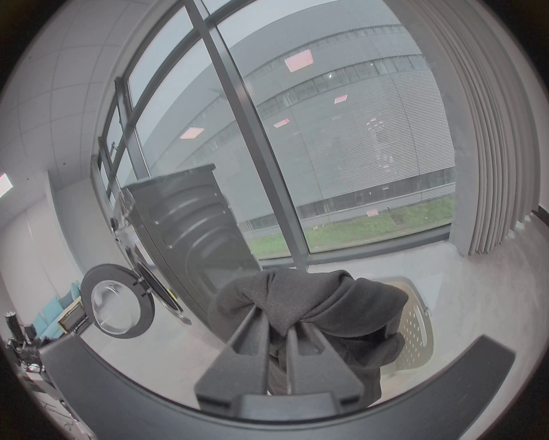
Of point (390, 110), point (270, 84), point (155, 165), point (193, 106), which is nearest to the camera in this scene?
point (390, 110)

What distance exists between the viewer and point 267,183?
0.826 metres

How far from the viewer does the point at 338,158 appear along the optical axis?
2.446ft

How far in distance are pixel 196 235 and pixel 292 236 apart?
57.6cm

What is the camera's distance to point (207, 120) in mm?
906

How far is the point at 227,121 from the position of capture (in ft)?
2.821

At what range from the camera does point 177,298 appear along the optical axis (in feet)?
1.293

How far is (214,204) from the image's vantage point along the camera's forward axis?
1.914 ft

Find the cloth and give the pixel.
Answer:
[321,303]

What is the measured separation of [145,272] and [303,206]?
991 millimetres

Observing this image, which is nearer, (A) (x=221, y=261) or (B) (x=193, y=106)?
(A) (x=221, y=261)

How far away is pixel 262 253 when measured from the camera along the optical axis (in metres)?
1.240

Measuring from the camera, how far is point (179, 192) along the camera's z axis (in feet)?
1.492

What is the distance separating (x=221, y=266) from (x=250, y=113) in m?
0.813

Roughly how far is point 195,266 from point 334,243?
87.4 centimetres

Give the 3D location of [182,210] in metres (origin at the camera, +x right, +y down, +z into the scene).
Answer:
(-0.314, -0.031, 0.456)

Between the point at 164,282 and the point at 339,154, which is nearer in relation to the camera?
the point at 164,282

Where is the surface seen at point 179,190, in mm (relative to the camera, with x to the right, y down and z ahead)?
(-330, -99, 454)
